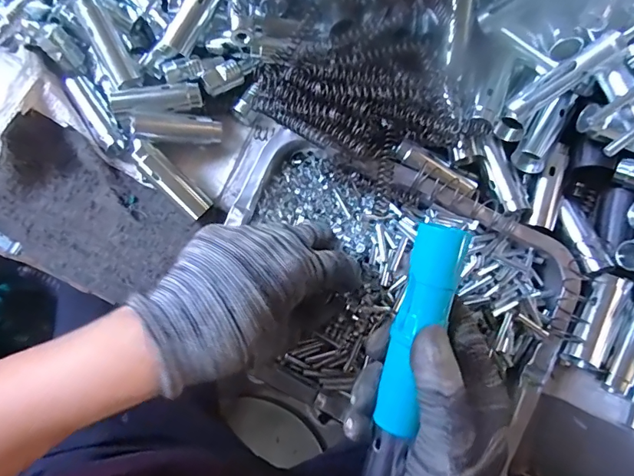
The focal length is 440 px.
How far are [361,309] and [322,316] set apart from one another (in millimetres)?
29

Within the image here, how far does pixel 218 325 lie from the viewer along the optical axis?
0.234 meters

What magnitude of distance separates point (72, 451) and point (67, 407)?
0.832ft

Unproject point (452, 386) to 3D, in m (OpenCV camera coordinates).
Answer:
(0.064, 0.070, 0.210)

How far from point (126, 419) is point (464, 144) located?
0.417 m

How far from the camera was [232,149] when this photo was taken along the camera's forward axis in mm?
376

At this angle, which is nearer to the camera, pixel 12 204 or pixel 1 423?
pixel 1 423

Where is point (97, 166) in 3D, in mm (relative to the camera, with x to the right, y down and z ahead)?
(-182, -59, 362)

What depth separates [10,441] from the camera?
229 mm

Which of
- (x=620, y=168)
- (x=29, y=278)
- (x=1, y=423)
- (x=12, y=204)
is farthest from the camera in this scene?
(x=29, y=278)

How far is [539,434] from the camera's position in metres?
0.334

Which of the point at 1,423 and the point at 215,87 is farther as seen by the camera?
the point at 215,87

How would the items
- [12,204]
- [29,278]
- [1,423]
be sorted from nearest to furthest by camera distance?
1. [1,423]
2. [12,204]
3. [29,278]

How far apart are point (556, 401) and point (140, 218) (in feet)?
1.170

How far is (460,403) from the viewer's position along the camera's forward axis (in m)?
0.211

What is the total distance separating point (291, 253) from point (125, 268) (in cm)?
17.7

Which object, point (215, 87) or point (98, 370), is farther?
point (215, 87)

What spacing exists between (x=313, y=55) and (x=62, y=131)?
216 mm

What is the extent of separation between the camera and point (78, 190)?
1.196ft

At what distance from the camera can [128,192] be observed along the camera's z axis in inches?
14.24

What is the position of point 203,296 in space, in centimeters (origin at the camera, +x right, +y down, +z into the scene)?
(-6.2, 3.2, 24.1)

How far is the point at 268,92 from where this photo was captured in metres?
0.358

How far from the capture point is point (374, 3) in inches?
13.10
